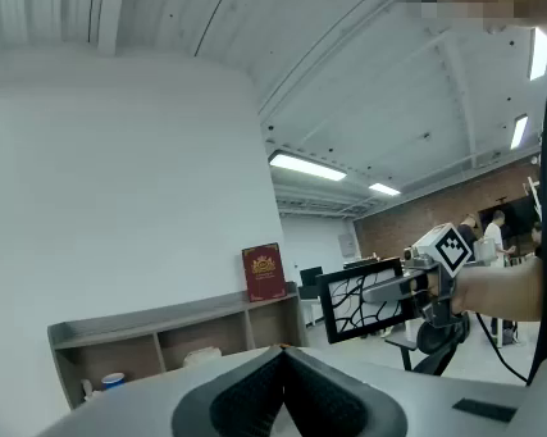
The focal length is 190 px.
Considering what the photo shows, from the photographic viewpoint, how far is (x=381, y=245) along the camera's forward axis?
4.658 metres

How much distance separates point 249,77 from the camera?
1.415 metres

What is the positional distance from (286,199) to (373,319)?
3797mm

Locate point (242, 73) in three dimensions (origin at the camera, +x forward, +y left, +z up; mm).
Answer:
(1386, 243, 1149)

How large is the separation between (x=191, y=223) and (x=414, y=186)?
18.491ft

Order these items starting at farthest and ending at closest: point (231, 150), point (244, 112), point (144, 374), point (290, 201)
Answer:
point (290, 201) → point (244, 112) → point (231, 150) → point (144, 374)

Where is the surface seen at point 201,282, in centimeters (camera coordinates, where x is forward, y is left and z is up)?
(71.0, 28.6, -24.7)

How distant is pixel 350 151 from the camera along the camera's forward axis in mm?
3047

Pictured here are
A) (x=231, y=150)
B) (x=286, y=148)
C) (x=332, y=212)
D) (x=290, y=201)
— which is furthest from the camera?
(x=332, y=212)

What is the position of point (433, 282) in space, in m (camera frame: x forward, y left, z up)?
(0.234, -0.248, -0.090)

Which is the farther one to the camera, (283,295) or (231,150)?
(231,150)

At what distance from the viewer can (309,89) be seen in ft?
5.930

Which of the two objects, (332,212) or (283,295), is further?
(332,212)

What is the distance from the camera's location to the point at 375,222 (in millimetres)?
4910

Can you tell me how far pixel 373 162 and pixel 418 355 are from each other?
10.803 ft

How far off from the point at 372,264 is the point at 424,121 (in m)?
3.336

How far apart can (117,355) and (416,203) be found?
5.986 meters

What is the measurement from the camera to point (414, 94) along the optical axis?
1901 mm

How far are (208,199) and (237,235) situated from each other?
0.210 m

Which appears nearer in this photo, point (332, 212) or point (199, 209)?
point (199, 209)

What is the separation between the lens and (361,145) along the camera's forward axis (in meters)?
2.903

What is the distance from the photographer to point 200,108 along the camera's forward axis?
1.023 metres

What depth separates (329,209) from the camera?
14.971ft
